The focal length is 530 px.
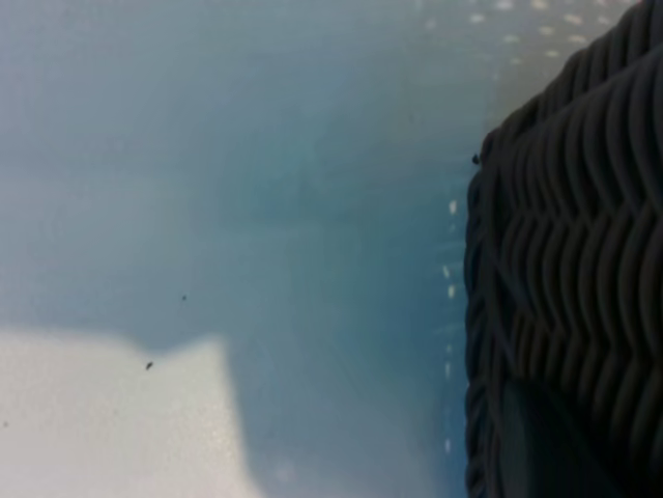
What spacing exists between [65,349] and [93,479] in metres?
0.040

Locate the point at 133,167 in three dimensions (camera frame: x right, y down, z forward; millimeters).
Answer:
(-52, -17, 137)

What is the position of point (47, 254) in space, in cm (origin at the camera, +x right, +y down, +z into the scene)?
(-7.2, 0.5, 13.4)

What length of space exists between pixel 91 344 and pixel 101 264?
23 mm

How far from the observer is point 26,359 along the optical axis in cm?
13.8

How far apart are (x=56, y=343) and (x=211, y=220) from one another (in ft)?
0.166

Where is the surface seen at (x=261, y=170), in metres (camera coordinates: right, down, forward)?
(-0.021, -0.018, 0.150)

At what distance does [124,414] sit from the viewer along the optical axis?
151 millimetres

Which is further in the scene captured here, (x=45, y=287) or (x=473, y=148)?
(x=473, y=148)

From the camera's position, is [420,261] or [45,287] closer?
[45,287]

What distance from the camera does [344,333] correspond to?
6.78 inches

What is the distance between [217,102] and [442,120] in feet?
0.233

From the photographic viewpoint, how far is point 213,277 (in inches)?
5.96

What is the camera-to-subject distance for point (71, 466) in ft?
0.486

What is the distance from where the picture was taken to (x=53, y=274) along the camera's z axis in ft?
0.446

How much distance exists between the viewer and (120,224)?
5.45 inches

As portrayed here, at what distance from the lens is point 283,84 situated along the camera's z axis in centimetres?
14.8

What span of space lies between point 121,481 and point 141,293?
56mm

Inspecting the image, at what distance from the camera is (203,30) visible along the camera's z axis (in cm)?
13.7
